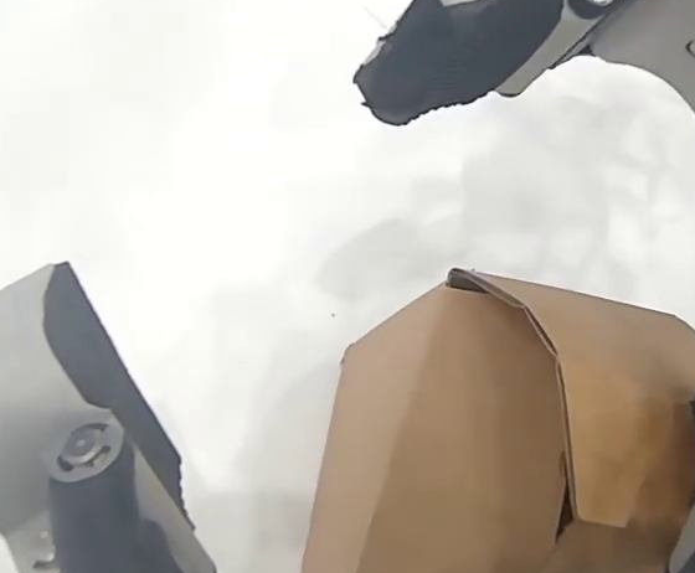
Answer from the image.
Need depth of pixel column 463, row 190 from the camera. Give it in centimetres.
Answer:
roughly 27.1 cm
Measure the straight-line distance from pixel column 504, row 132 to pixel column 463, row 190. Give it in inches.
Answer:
roughly 1.9 in
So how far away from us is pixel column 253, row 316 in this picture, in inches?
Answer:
roughly 8.6 in
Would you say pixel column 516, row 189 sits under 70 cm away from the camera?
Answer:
yes
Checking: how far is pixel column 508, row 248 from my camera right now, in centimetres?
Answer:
roughly 26.2 cm
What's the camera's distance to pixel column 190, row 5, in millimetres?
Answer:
roughly 277 mm
